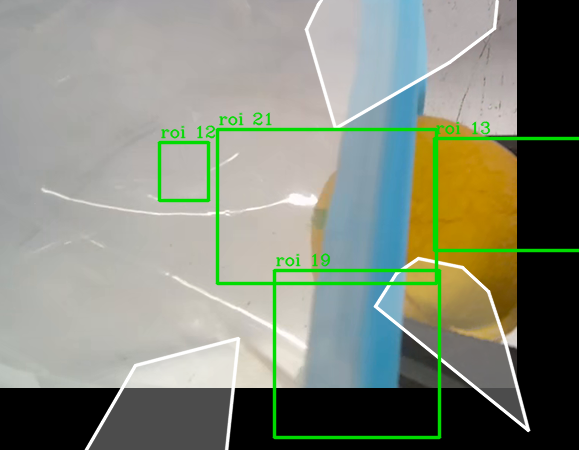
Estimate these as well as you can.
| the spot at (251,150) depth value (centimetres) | 24.9 |
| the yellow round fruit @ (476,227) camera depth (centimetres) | 10.5 |
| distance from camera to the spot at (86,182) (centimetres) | 24.1 |
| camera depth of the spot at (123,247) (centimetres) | 24.7 |
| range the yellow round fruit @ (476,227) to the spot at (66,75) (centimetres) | 18.6 |
